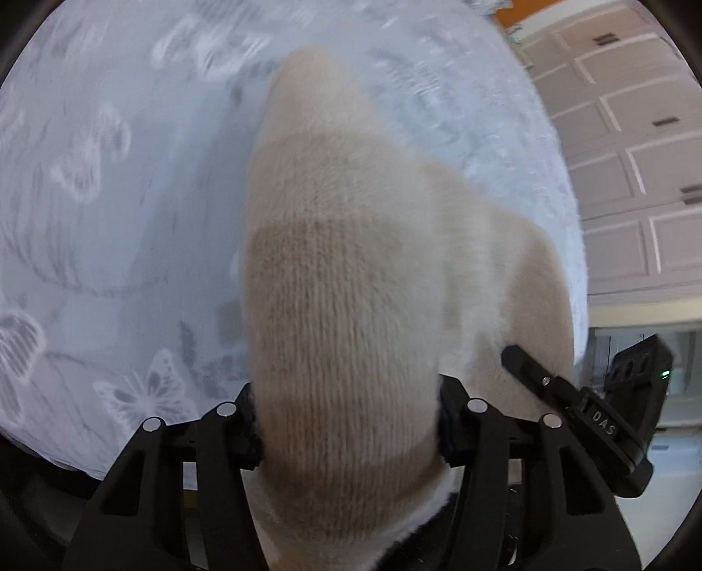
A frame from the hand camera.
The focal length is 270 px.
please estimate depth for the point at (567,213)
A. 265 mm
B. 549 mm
B
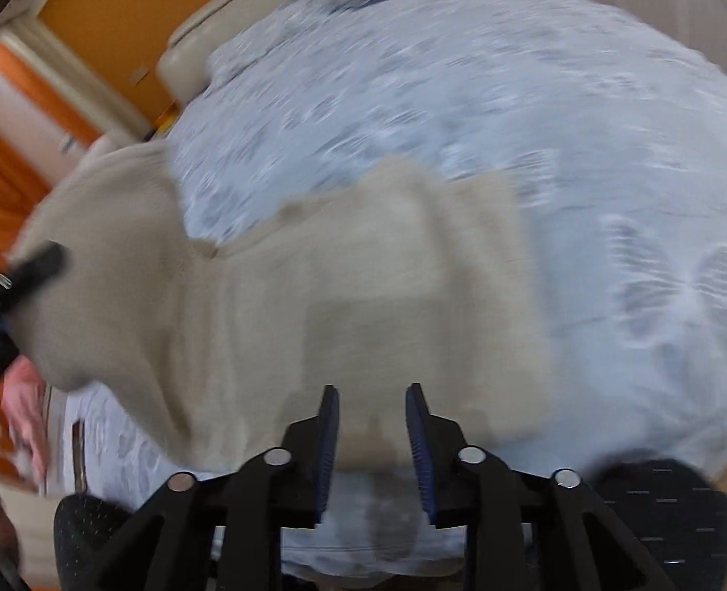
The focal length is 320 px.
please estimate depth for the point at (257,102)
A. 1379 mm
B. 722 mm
B
